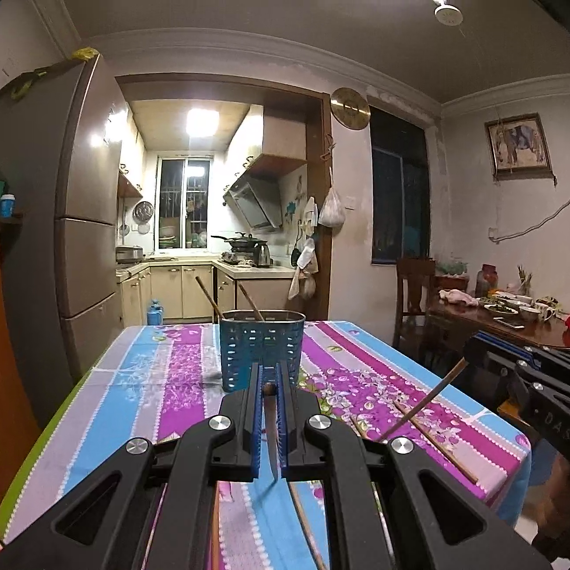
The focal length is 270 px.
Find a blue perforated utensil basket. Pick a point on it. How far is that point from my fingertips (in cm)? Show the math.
Where the fingertips would meet: at (267, 369), depth ≈ 13.1 cm
Blue perforated utensil basket: at (247, 341), depth ≈ 45.6 cm
Ahead = object depth − fingertip depth = 45.6 − 13.1 = 32.5 cm
Right of the fingertips ≈ -3.4 cm
Down from the fingertips ≈ 3.8 cm
Total distance = √(ahead² + right² + down²) = √(32.5² + (-3.4)² + 3.8²) = 32.9 cm
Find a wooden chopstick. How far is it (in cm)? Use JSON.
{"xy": [447, 454], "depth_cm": 27.9}
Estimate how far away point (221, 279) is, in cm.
253.6
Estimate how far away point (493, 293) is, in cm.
141.6
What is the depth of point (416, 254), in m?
2.165
